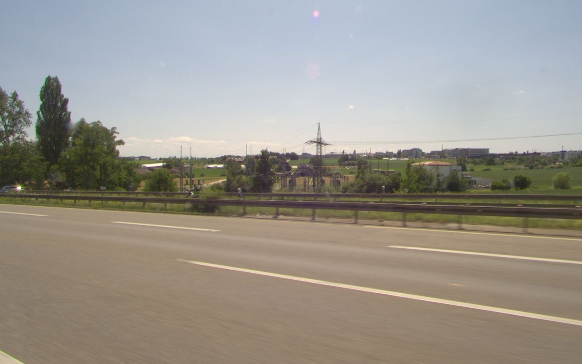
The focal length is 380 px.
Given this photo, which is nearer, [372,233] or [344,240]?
[344,240]

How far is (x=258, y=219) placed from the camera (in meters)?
16.2

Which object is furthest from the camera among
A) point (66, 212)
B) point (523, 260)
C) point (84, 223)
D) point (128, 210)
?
point (128, 210)

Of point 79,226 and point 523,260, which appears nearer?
point 523,260

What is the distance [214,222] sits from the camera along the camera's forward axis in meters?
15.3

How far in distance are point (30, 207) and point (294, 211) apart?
17978mm

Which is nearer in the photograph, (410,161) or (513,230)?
(513,230)

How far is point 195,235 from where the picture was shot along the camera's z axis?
11149 mm

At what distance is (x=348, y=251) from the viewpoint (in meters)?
8.40

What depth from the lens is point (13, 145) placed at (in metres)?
80.7

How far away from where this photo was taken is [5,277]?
6.33 m

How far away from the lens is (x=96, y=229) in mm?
12690

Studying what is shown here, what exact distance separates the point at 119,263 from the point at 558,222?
1439cm

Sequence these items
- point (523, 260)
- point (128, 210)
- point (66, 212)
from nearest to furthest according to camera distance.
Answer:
point (523, 260) → point (66, 212) → point (128, 210)

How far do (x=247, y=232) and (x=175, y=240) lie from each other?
2440 millimetres

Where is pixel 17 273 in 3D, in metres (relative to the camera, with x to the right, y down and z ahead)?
(-4.63, 1.49, 6.56)

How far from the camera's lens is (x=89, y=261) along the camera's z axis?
7.60 meters

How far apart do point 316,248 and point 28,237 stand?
834cm

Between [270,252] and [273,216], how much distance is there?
359 inches

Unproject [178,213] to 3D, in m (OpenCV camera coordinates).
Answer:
(-5.74, 1.57, 19.56)

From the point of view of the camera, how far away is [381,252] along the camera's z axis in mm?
8428

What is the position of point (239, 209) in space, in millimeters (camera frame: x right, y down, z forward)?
(-2647, 1371, 19522)

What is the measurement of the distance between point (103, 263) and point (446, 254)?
6947 millimetres
